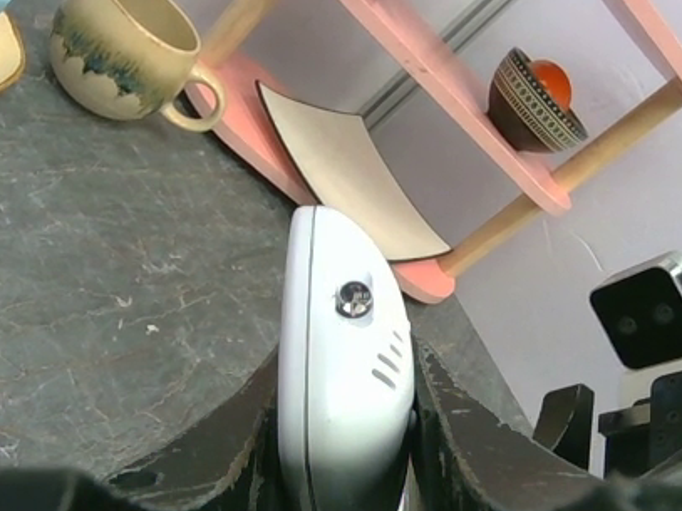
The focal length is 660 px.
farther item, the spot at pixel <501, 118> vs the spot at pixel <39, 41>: the spot at pixel <501, 118>
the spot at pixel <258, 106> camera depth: 67.9 cm
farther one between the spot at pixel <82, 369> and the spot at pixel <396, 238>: the spot at pixel <396, 238>
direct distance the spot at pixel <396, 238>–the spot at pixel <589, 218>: 26.6 cm
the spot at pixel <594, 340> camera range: 77.8 cm
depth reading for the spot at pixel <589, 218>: 79.8 cm
